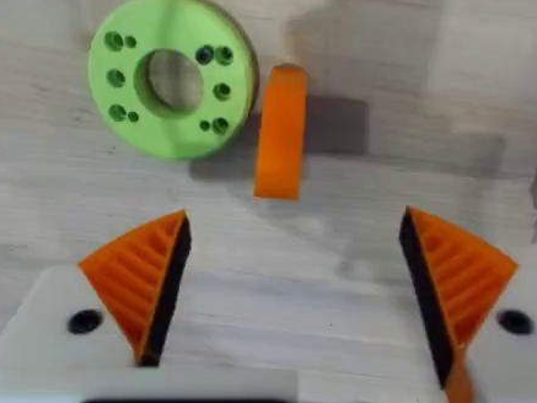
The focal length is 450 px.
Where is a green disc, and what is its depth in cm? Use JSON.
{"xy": [168, 21], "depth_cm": 22.7}
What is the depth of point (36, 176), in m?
0.291
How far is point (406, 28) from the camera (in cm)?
24.4
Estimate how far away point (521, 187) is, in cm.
28.3
